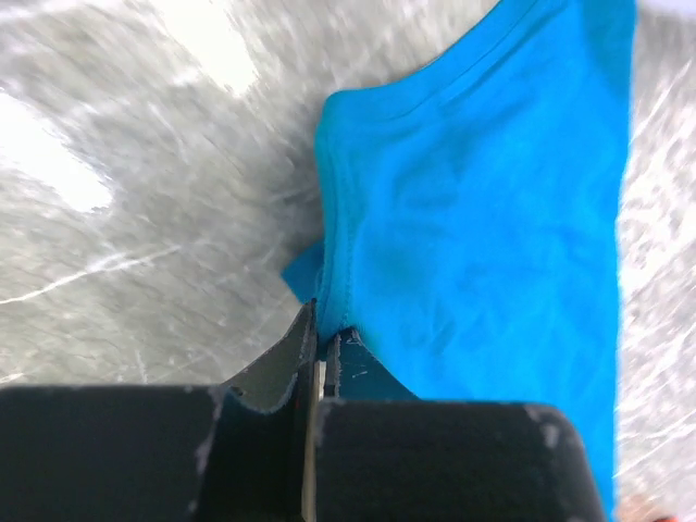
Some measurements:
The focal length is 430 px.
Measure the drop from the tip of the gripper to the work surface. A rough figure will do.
88 mm
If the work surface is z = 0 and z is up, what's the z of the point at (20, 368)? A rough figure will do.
0 mm
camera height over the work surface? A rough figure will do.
213 mm
